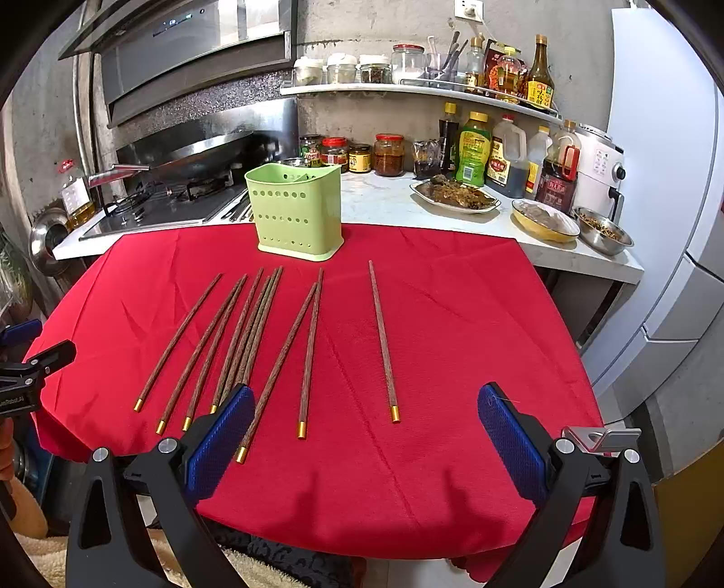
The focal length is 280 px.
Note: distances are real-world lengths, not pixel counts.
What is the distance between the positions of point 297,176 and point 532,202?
0.560 m

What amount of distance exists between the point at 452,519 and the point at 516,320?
10.39 inches

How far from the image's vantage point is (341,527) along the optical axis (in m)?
0.171

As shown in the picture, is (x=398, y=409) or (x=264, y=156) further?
(x=264, y=156)

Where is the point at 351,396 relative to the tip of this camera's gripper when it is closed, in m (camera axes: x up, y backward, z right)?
(-0.049, -0.133, -0.014)

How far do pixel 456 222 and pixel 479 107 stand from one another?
0.457 metres

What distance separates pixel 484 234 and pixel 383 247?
21.6cm

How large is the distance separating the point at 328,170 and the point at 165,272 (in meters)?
0.344

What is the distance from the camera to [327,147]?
0.742 m

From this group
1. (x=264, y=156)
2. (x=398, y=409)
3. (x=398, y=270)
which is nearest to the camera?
(x=398, y=409)

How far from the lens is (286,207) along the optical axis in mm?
379

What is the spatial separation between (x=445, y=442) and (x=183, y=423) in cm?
26.1

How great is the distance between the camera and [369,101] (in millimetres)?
682

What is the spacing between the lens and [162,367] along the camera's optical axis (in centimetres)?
27.1

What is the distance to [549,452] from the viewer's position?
61 mm

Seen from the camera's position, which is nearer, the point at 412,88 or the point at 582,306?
the point at 412,88

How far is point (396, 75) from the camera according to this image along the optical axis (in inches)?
21.63

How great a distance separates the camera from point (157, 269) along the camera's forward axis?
1.379 feet

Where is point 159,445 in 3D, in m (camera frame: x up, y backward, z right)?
(-0.042, -0.061, -0.063)

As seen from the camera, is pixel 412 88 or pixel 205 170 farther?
pixel 205 170

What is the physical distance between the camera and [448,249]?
0.457 meters

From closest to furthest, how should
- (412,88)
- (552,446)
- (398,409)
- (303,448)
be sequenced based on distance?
(552,446), (303,448), (398,409), (412,88)

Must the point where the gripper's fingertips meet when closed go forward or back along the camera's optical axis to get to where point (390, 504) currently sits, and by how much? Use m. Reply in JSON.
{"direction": "forward", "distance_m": 0.057}

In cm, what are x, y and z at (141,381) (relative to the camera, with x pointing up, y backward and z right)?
(-8.9, -25.2, -27.5)

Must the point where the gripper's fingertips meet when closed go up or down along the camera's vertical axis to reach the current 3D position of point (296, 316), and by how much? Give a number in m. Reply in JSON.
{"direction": "up", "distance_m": 0.027}

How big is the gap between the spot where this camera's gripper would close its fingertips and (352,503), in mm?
135

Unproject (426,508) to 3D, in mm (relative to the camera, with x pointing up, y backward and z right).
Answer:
(-163, -182, 50)
